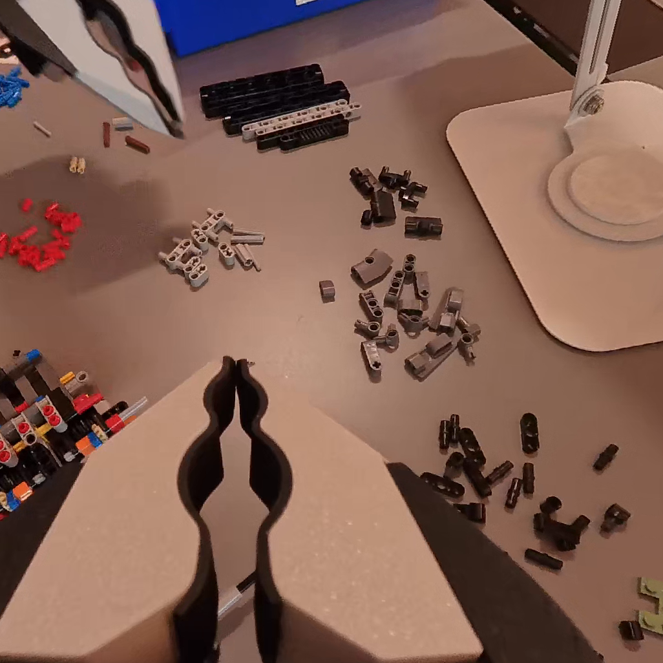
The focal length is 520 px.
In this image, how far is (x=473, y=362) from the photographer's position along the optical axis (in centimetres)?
33.6

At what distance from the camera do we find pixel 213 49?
0.52 m

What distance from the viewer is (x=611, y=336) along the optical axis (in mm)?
348

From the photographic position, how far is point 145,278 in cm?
35.9

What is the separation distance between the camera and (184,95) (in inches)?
18.78

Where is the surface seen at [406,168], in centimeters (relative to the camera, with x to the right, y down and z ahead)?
(4.9, -11.5, 43.1)

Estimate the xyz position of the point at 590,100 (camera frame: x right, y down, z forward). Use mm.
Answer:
(173, -153, 437)

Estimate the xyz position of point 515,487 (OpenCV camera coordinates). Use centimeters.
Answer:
(9.4, 8.5, 28.6)

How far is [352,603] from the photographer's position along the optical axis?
67mm

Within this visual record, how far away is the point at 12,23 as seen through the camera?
0.28m

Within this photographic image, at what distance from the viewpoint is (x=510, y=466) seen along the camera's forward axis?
292 mm

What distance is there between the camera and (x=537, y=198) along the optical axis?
0.41m
